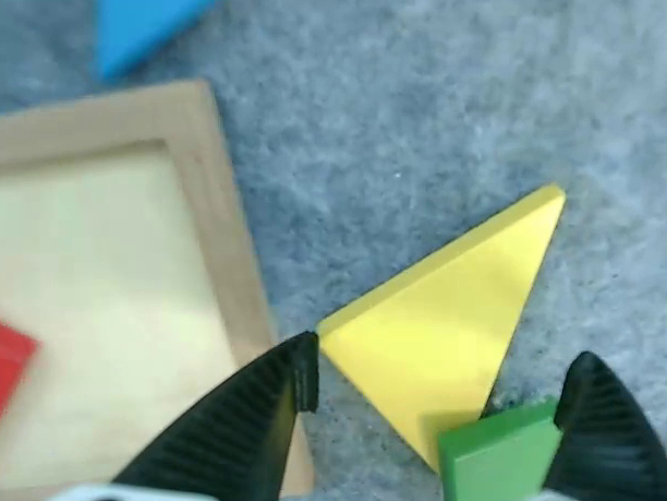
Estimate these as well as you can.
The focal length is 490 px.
Query: How far back from the lens is the yellow triangle at pixel 446,321?
Result: approx. 4.7in
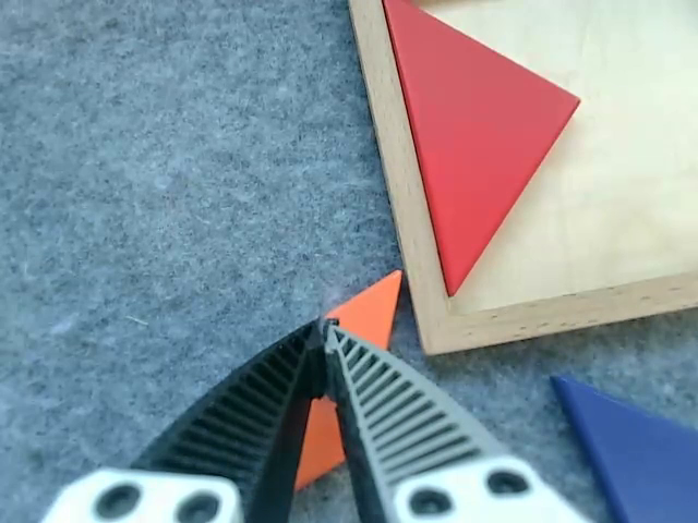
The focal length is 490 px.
Query: How far back from the lens is the red triangle at pixel 469,121?
Result: approx. 5.5in
